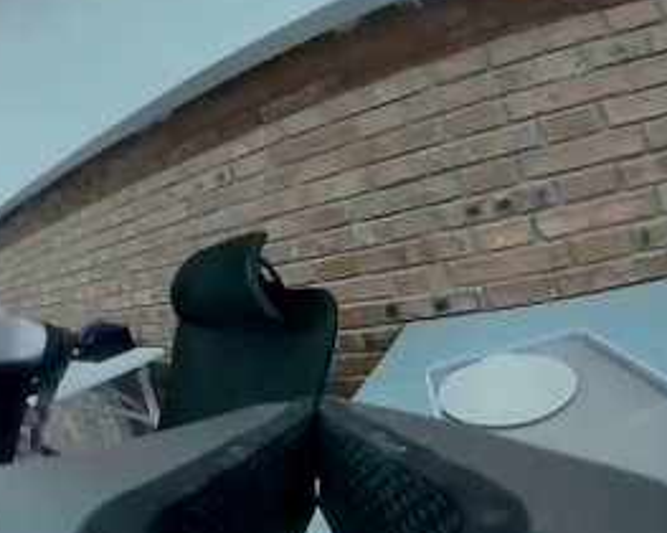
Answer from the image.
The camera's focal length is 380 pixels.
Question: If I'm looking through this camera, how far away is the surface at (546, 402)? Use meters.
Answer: approximately 0.375 m

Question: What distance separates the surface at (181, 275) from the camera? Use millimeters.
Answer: approximately 800 mm

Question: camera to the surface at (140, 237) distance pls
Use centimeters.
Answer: approximately 118.0 cm

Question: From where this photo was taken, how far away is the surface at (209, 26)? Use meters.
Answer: approximately 0.764 m

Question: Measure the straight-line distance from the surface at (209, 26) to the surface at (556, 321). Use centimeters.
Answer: approximately 95.9 cm

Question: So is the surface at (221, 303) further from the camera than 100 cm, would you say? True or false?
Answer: false

